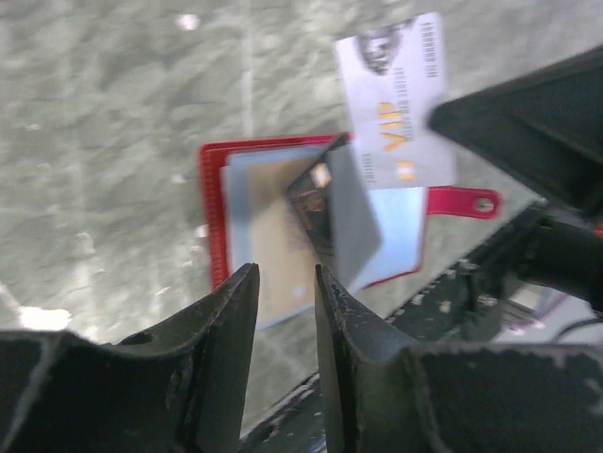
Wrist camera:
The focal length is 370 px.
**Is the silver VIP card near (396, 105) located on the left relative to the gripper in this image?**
No

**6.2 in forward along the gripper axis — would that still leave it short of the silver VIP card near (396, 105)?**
No

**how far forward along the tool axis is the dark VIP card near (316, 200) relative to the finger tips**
6.8 cm forward.

